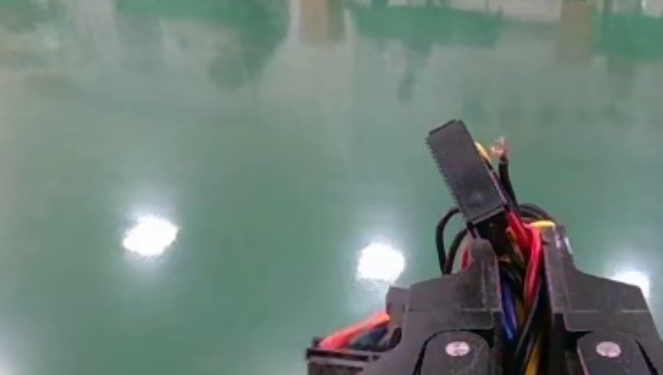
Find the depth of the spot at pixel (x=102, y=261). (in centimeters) 240.3 cm.
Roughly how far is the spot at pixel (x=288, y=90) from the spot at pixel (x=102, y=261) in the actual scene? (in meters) 1.588 m.
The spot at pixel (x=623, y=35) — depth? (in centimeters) 481.1 cm.
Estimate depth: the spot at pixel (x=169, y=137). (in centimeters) 324.9 cm.
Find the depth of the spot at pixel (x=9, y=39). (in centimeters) 440.7 cm.
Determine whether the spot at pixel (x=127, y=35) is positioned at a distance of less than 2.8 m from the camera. Nope.
